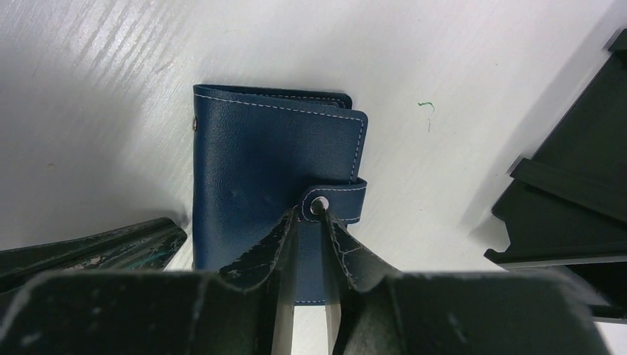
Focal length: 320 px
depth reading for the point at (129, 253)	12.6 cm
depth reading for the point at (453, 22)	16.0 cm
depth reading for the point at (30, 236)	14.4 cm
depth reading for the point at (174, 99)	14.0 cm
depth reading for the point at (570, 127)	19.3 cm
